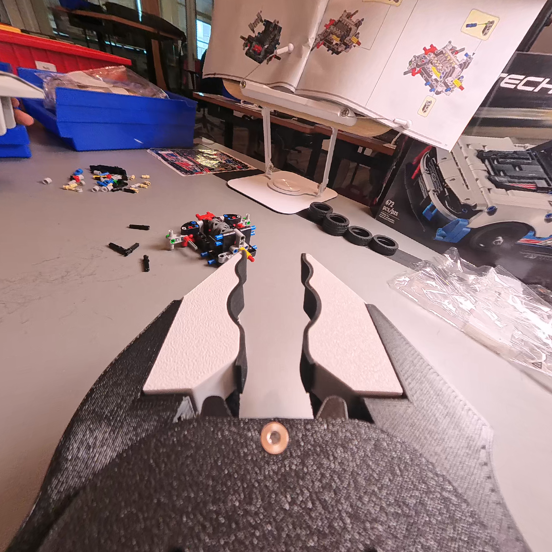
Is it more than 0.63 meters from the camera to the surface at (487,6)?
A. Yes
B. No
B. No
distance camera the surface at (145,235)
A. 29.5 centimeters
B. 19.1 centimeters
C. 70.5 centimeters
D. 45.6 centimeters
A. 29.5 centimeters
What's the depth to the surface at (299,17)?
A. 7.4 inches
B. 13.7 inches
B. 13.7 inches
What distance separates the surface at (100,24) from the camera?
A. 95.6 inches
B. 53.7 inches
A. 95.6 inches
